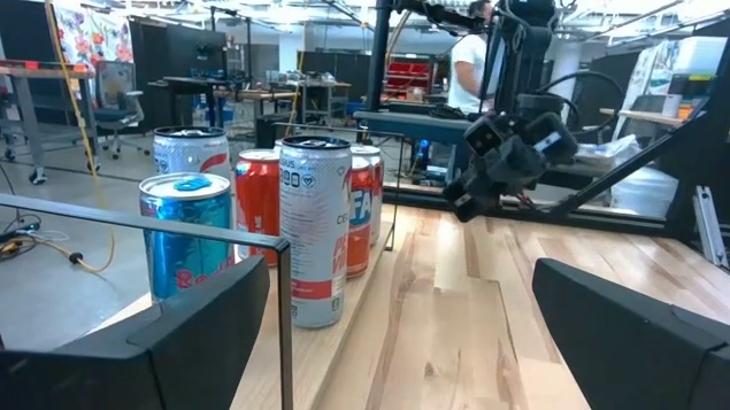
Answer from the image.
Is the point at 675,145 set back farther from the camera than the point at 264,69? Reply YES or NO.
NO

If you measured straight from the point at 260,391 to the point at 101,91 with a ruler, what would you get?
5.13 m

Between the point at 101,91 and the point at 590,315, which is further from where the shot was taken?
The point at 101,91

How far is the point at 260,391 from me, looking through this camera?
0.26 m

